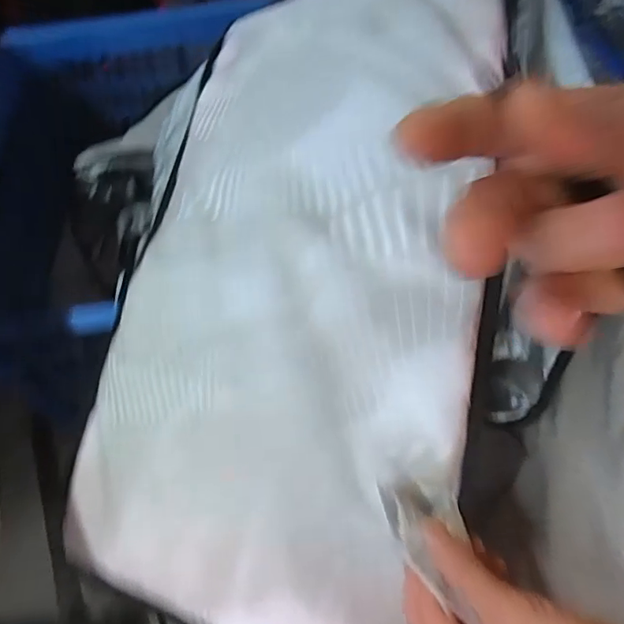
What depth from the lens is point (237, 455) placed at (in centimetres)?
41.0

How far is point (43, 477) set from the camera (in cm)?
76.0

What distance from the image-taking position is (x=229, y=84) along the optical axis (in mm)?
521

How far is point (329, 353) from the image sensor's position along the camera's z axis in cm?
42.5

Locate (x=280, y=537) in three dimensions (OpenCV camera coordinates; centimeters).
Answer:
(-2.5, 16.2, 39.9)

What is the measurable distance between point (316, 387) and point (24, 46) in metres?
0.79

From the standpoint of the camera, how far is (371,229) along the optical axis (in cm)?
43.5

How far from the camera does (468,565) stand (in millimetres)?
350

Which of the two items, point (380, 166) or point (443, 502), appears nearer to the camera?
point (443, 502)

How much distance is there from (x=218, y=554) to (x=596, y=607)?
0.27 m

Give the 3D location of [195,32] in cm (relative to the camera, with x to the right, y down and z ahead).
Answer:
(-21.4, -51.2, 87.6)

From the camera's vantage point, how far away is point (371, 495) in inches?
15.64

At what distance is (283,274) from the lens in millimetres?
448

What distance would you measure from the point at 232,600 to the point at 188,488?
0.272ft

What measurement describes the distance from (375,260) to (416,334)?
0.224 ft

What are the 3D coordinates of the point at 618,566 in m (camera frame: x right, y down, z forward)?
(0.211, 0.173, 0.400)

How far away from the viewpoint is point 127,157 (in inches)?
31.47

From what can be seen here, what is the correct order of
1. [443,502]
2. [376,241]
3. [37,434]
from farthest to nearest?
[37,434] > [376,241] > [443,502]

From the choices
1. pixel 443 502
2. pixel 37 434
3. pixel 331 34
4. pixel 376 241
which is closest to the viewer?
pixel 443 502

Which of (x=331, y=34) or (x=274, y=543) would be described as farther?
(x=331, y=34)

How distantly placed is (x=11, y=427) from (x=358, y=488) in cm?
60.9

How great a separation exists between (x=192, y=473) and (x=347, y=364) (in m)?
0.15

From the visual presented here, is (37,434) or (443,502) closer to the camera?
(443,502)
